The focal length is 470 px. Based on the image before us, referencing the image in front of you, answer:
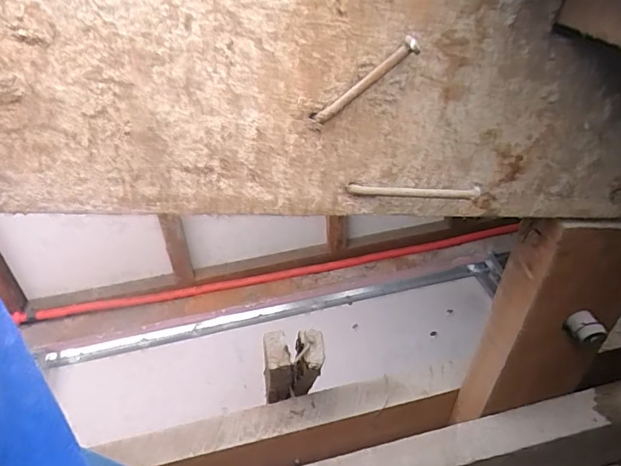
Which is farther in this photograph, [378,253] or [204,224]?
[378,253]

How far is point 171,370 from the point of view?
1.14 meters

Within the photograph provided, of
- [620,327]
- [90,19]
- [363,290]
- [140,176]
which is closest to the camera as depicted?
[90,19]

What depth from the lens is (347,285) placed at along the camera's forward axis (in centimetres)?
135.2

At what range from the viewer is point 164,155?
238mm

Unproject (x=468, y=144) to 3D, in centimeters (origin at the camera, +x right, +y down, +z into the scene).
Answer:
(9.5, -5.3, 28.3)

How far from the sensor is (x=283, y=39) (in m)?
0.22

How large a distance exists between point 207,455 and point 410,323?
2.735 feet

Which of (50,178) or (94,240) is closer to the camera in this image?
(50,178)

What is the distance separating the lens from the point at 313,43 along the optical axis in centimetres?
22.2

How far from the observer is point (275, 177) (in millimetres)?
262

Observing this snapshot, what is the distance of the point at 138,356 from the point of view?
1167 mm

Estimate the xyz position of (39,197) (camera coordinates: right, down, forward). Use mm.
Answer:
(-135, -18, 235)

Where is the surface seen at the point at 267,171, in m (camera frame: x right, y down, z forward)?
(-0.024, -0.034, 0.259)

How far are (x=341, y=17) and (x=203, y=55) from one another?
6.6 cm

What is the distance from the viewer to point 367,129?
0.26m

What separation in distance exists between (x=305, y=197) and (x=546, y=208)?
182 mm

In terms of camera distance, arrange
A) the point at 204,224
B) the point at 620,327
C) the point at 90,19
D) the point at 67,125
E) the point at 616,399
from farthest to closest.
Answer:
the point at 204,224, the point at 620,327, the point at 616,399, the point at 67,125, the point at 90,19

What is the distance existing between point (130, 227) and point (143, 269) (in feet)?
0.43

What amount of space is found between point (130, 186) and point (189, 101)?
55 mm

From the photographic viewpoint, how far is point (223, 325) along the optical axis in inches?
50.37

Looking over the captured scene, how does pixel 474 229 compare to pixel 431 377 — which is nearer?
pixel 431 377

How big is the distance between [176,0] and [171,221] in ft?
3.36
